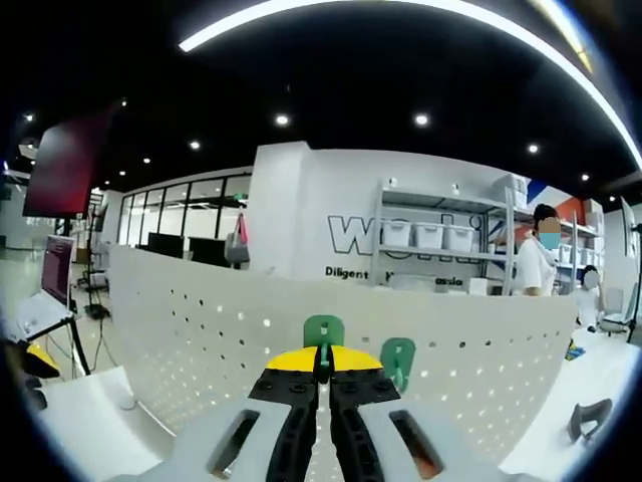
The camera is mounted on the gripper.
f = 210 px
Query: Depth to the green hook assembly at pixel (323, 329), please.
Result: 0.12 m
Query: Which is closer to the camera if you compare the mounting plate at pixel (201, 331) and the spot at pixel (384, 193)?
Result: the mounting plate at pixel (201, 331)
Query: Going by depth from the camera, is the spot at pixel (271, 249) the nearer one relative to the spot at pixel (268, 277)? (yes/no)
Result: no
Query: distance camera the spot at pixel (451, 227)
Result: 1.77 m
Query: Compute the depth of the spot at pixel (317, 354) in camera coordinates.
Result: 0.10 m
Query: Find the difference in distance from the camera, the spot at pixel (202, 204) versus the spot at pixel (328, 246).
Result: 1.13 m
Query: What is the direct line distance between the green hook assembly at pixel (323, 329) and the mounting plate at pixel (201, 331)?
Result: 0.14 m
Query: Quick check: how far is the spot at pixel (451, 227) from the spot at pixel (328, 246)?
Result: 1.46 m
